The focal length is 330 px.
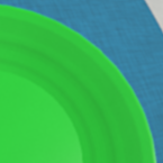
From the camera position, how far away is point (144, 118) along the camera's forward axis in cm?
23.9

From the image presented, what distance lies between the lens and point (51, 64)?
0.248 meters

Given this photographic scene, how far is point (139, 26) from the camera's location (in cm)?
32.2

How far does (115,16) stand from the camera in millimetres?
317

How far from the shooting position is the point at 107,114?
0.789ft
